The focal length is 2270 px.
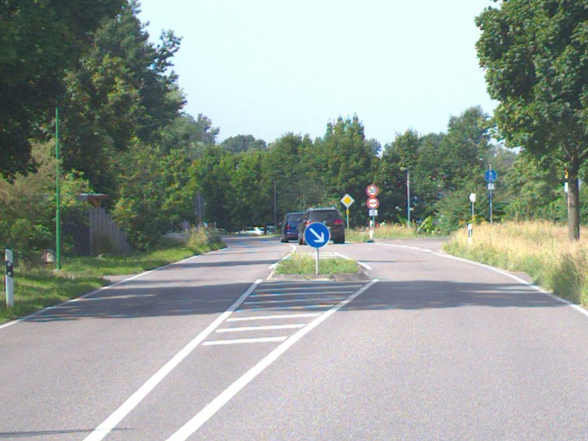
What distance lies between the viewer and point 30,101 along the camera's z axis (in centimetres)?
4318

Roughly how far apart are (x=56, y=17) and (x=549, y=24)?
1842 centimetres

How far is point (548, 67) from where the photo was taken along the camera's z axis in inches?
2083

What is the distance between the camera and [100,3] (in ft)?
132

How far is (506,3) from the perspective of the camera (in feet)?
176

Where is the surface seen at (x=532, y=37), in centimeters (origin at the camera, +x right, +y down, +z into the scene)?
(562, -428, 5329)

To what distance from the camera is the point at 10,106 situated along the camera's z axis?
37838 mm

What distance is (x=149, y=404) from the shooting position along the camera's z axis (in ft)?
58.6

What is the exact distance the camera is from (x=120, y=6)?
40.3m

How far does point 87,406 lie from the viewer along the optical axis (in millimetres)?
17997

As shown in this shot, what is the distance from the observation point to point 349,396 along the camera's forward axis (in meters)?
18.7

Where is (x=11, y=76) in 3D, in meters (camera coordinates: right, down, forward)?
(-4.84, -2.45, 39.25)

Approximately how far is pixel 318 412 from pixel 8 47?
66.0ft

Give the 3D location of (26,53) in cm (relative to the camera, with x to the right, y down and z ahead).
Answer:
(-417, -259, 3570)
